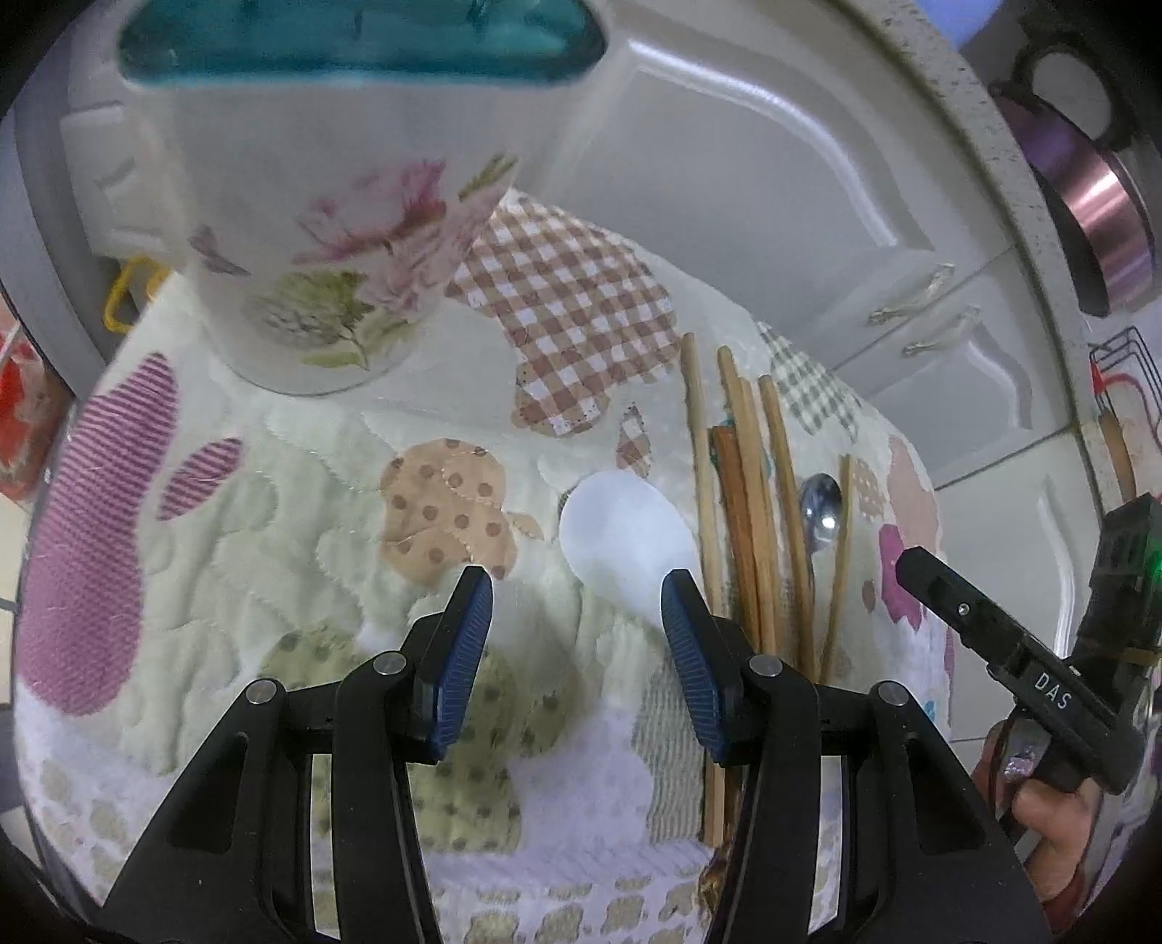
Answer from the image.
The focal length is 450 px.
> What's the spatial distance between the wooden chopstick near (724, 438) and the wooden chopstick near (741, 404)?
About 2.9 centimeters apart.
